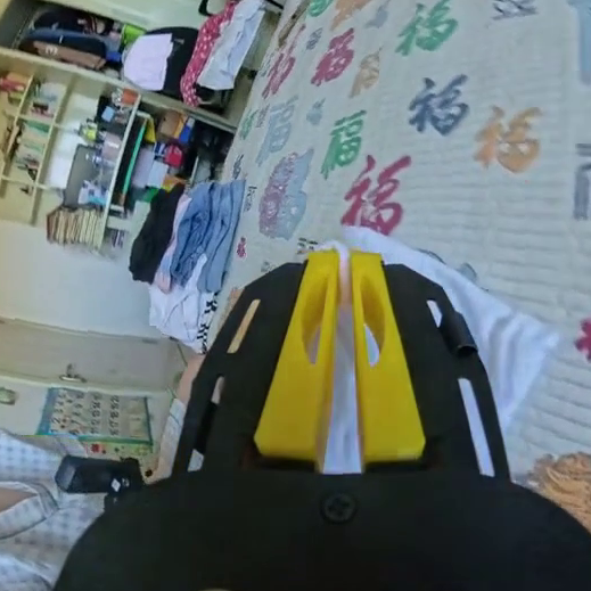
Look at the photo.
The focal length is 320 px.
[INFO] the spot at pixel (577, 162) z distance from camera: 16.6 cm
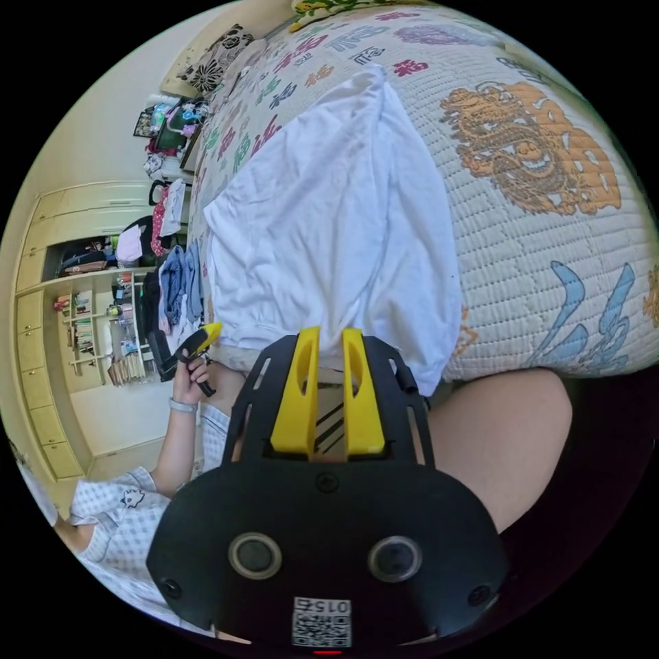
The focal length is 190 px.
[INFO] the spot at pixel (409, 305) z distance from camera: 12.9 cm
